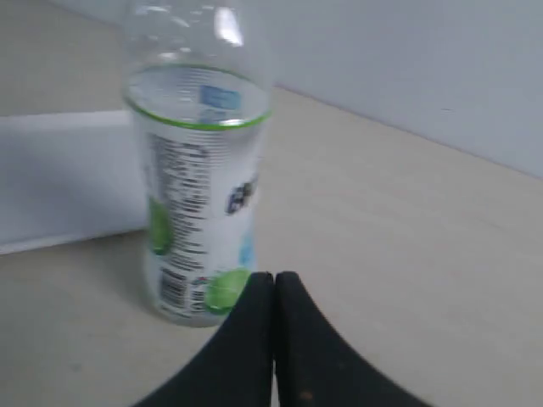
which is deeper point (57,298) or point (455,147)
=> Point (455,147).
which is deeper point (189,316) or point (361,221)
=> Point (361,221).
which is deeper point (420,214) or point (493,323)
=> Point (420,214).
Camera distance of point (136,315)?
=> 27.3 cm.
